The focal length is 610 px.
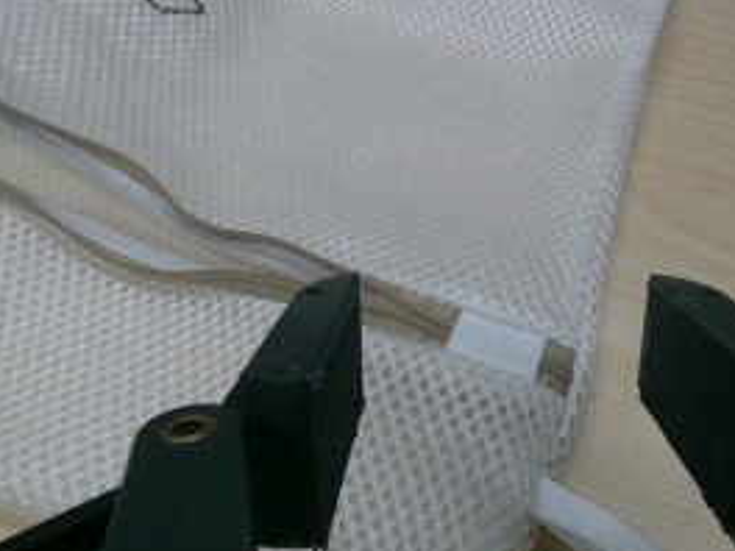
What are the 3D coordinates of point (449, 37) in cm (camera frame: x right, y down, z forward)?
(3.4, -9.7, 24.4)

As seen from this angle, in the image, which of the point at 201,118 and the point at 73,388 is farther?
the point at 201,118

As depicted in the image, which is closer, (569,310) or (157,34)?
(569,310)

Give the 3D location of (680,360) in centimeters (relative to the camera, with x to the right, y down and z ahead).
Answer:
(4.6, 1.2, 8.3)

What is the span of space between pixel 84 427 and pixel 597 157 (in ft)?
0.57

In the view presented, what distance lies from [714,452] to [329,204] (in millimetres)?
143

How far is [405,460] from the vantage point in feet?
0.47

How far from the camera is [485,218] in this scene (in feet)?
0.62

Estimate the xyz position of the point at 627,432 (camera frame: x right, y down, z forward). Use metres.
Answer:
(0.069, 0.042, 0.152)

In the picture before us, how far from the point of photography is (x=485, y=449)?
0.14 m

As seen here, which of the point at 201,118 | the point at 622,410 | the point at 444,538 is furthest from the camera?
the point at 201,118

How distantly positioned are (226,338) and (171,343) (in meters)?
0.01

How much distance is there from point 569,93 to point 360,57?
0.274 feet

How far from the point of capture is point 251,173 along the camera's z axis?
0.21 meters

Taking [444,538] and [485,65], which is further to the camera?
[485,65]

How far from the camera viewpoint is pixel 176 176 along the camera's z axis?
0.21 meters

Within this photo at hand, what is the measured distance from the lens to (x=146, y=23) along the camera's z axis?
0.785ft

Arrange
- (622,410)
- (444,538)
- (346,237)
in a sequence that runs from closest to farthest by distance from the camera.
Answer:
(444,538) < (622,410) < (346,237)

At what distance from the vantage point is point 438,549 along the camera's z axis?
132mm

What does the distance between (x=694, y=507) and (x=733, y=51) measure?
0.649 ft

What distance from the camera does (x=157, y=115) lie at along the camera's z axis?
0.22 meters

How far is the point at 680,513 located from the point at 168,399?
133mm

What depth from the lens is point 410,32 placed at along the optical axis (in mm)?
248
